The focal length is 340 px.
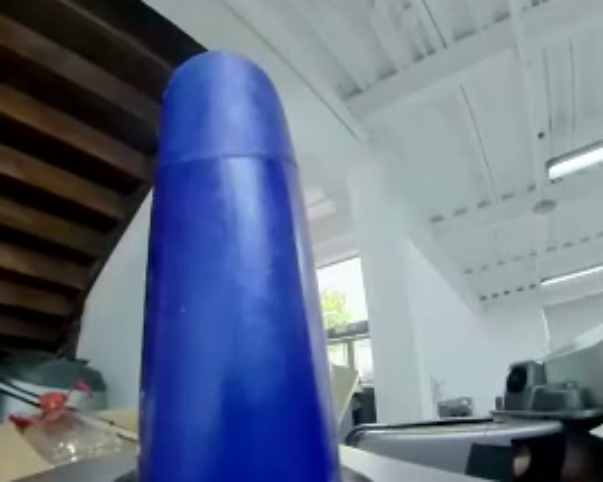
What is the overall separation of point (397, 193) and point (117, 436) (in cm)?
194.8

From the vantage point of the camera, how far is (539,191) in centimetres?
251.3

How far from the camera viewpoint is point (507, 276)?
455.2cm

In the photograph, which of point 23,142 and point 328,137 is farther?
point 328,137

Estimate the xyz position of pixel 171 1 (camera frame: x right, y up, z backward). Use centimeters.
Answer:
(-46.3, 95.3, -112.1)

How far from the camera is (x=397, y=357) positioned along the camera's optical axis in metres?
1.631

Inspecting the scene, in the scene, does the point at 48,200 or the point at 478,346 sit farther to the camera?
the point at 478,346

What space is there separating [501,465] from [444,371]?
602.0cm

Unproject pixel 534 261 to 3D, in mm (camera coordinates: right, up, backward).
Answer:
(3093, -212, -4200)

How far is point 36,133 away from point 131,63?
21.73 inches

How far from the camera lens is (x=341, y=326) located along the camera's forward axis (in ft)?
15.180

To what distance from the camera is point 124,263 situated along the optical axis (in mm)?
1789

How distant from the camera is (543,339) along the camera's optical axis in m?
4.683

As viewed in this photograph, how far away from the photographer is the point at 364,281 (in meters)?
1.862

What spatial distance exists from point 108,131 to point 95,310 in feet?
3.743

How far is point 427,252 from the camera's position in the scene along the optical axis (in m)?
3.066

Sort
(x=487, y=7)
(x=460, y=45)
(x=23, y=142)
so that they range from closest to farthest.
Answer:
1. (x=23, y=142)
2. (x=487, y=7)
3. (x=460, y=45)

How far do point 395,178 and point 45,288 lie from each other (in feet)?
7.681

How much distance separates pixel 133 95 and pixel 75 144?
1.210ft

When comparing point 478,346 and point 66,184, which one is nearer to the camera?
point 66,184

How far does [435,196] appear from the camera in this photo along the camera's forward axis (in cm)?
295.7

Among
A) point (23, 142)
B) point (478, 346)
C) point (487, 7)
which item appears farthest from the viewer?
point (478, 346)

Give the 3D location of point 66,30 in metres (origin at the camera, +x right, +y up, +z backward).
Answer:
(-0.954, 0.943, -1.117)
